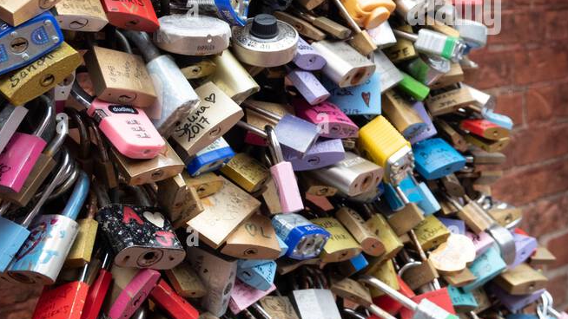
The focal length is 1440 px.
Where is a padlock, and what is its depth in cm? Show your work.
Position in the image: (50, 240)
Endpoints: (22, 282), (89, 177)
Apparent size = sqrt((89 - 22)**2 + (282 - 177)**2) = 125 px
Physical size ~ 6.0 cm
Distance = focal length * physical size / apparent size = 1440 * 6.0 / 125 = 69.1 cm
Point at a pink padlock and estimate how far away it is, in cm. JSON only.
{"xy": [10, 161], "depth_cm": 69.6}
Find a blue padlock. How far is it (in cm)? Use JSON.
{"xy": [10, 42], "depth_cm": 67.3}
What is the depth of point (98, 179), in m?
0.755
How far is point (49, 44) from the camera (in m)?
0.685
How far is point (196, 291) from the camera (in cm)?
77.4
